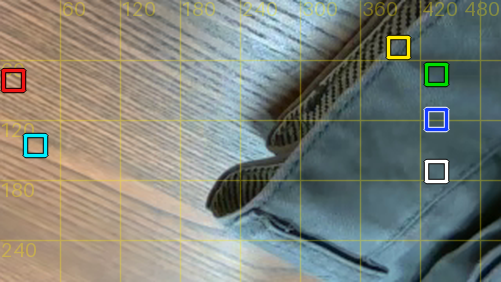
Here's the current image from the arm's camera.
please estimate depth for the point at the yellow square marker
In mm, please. 124
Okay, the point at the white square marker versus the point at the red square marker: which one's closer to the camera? point at the white square marker
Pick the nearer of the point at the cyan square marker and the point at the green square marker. point at the green square marker
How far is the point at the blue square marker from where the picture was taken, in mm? 134
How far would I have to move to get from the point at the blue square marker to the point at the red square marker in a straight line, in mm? 152
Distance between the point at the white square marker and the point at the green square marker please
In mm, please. 32
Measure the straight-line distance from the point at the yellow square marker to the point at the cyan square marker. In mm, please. 160
